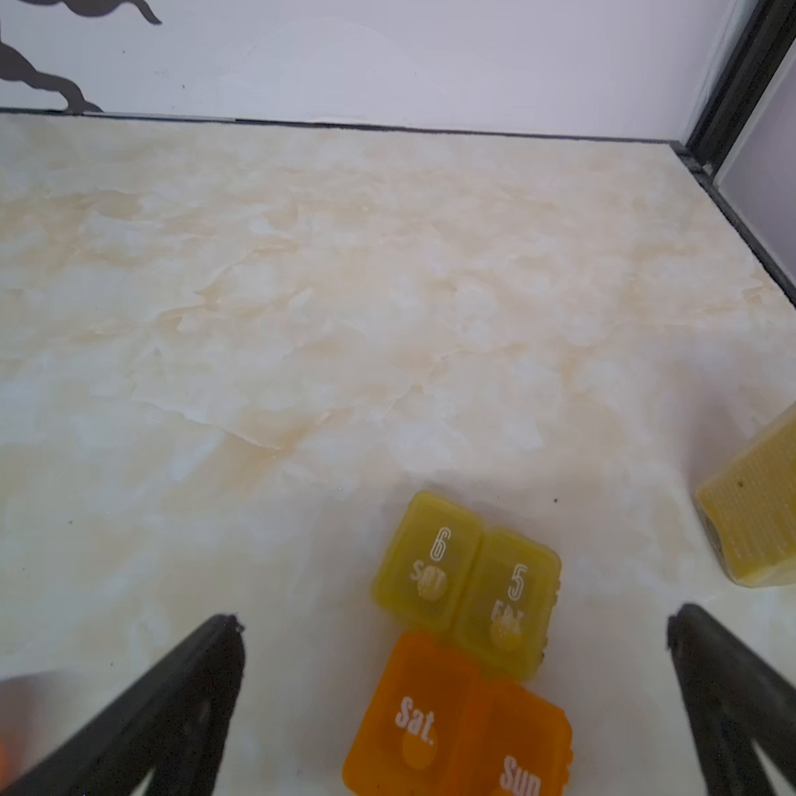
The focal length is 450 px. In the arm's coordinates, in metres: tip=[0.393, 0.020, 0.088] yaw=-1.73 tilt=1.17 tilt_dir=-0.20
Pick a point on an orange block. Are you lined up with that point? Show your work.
Orange block: at (456, 730)
Going straight down, the gripper lands at: (444, 691)
Gap right in the image ≈ 0.004 m
Gap up in the image ≈ -0.010 m
Image right, in the arm's axes = (cos(yaw), sin(yaw)) = (cos(-1.73), sin(-1.73)) = (-0.159, -0.987)
Image up, in the arm's axes = (-sin(yaw), cos(yaw)) = (0.987, -0.159)
Move = gap right · image right + gap up · image up = 0.004 · (-0.159, -0.987) + (-0.010) · (0.987, -0.159) = (-0.011, -0.002) m
Goal = tip + move = (0.393, 0.020) + (-0.011, -0.002) = (0.382, 0.018) m
Length of the move = √((-0.011)² + (-0.002)²) = 0.011 m
Lined up (within 0.02 m)? 0.011 < 0.02, so yes
